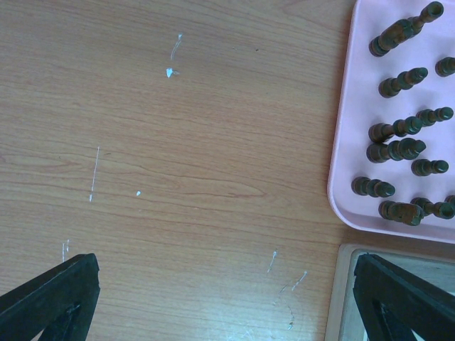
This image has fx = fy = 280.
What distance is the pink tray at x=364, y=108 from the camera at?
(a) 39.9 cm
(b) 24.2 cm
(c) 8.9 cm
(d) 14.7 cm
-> (b)
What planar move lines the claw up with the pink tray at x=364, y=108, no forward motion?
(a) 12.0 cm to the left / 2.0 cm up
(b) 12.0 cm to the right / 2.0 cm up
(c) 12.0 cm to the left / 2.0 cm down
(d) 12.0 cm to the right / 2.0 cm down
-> (b)
